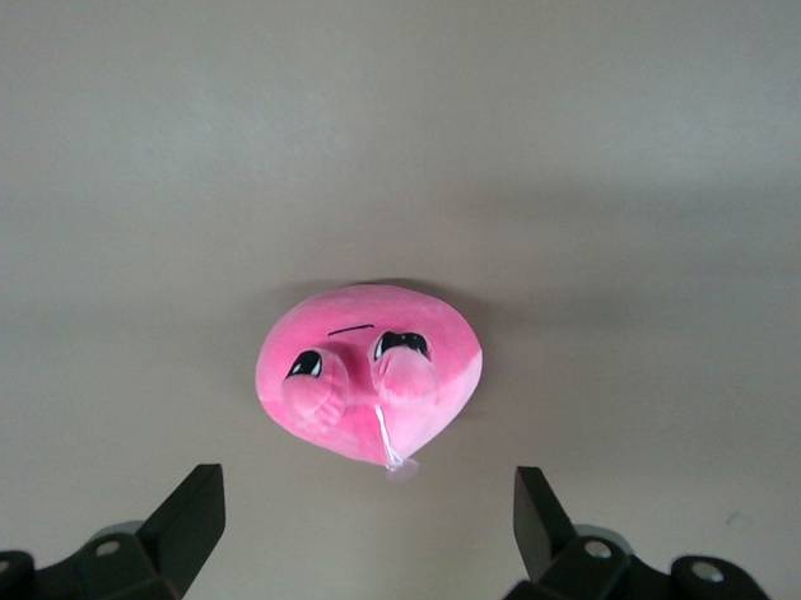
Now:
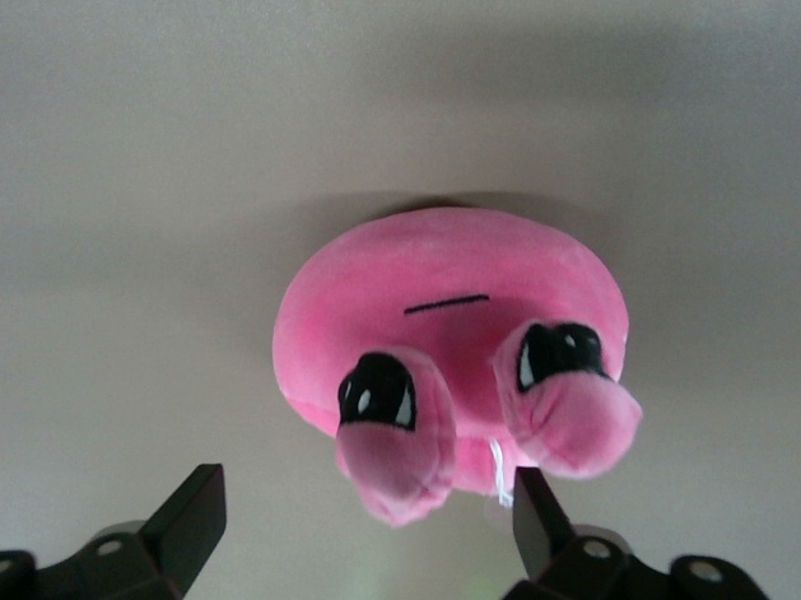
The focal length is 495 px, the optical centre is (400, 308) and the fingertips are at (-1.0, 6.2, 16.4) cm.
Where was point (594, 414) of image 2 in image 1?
[404, 365]
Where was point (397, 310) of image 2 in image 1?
[324, 333]
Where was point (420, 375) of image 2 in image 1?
[326, 357]
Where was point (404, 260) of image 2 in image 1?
[330, 308]
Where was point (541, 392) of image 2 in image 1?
[382, 358]
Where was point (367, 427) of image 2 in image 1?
[295, 377]
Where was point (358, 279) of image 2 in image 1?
[304, 320]
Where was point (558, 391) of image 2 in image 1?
[389, 355]
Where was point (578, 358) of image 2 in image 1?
[402, 341]
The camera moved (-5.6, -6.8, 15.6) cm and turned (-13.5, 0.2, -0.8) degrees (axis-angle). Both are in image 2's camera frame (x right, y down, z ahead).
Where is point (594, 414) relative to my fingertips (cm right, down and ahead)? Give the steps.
Match in image 1: (404, 365)
Lens distortion: small
With the camera's turn undone = (404, 365) rotated by (13.5, -0.2, 0.8) degrees = (402, 248)
Parallax in x = 402 − 594 = -192 px
Pixels from centre = 402 − 400 = 2 px
Depth = (focal length × move right − pixels from centre × move ahead) ÷ parallax = (495 × (-5.6) − 2 × 15.6) ÷ (-192) = (-2772 − 31.2) ÷ (-192) = -2803.2 ÷ (-192) = 14.6 cm
Right of the camera = (x − centre x) × depth ÷ focal length = (594 − 400) × 14.6 ÷ 495 = 5.7 cm
Down from the camera = (y − centre y) × depth ÷ focal length = (414 − 308) × 14.6 ÷ 495 = 3.1 cm
Offset = (right, down, depth) − fingertips = (5.7, 3.1, 14.6) − (-1.0, 6.2, 16.4) = (6.7, -3.1, -1.8) cm
Between the fingers? no
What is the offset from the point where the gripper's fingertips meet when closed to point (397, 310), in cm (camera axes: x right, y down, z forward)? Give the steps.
Match in image 1: (324, 333)
Lens distortion: small
With the camera's turn undone = (324, 333) rotated by (13.5, -0.2, 0.8) degrees = (321, 214)
Parallax in y = 214 − 310 = -96 px
Pixels from centre = 214 − 308 = -94 px
Depth = (focal length × move down − pixels from centre × move ahead) ÷ parallax = (495 × (-6.8) − (-94) × 15.6) ÷ (-96) = (-3366 − (-1466.4)) ÷ (-96) = -1899.6 ÷ (-96) = 19.8 cm
Right of the camera = (x − centre x) × depth ÷ focal length = (397 − 400) × 19.8 ÷ 495 = -0.1 cm
Down from the camera = (y − centre y) × depth ÷ focal length = (310 − 308) × 19.8 ÷ 495 = 0.1 cm
Offset = (right, down, depth) − fingertips = (-0.1, 0.1, 19.8) − (-1.0, 6.2, 16.4) = (0.9, -6.1, 3.4) cm
Between the fingers? no
